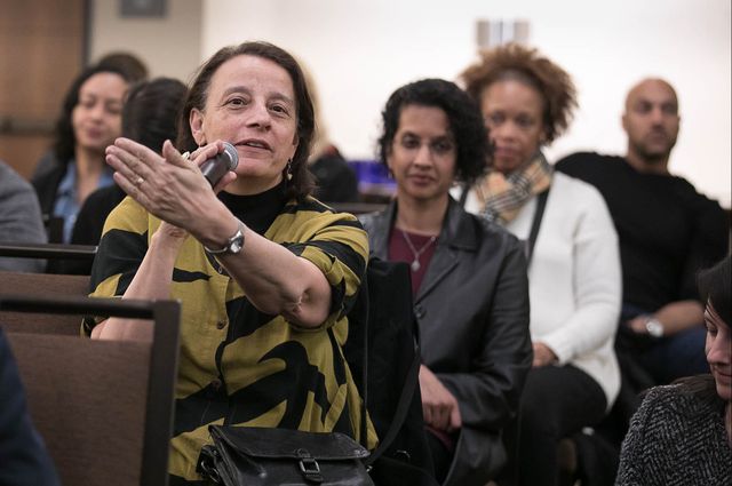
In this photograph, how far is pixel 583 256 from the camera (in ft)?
20.5

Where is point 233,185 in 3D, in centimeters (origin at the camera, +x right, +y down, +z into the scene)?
(-26, -11, 405)

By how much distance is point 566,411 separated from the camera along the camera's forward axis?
579cm

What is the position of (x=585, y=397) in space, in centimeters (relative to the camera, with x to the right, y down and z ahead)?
(62, 44, 594)

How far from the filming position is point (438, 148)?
569 cm

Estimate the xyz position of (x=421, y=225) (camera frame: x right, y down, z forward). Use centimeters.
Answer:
(15, -5, 566)

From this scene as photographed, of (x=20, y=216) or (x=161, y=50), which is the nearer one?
(x=20, y=216)

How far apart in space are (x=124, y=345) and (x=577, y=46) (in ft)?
29.7

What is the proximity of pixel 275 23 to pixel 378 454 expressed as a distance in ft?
29.0

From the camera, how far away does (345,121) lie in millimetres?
12787

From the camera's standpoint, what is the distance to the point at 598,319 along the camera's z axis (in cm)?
610

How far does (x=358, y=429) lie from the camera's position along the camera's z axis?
405cm

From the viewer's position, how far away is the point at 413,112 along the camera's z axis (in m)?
5.71

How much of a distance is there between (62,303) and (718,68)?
8556mm

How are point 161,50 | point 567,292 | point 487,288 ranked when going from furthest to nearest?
point 161,50 → point 567,292 → point 487,288

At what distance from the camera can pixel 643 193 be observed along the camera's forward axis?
739cm

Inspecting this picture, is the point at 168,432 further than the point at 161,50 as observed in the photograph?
No

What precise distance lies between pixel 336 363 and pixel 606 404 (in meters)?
2.32

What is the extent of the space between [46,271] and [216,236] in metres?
2.36

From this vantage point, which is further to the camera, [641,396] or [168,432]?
[641,396]

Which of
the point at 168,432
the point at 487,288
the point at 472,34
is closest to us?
the point at 168,432

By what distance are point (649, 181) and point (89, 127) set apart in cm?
204

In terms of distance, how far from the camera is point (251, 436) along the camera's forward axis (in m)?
3.62
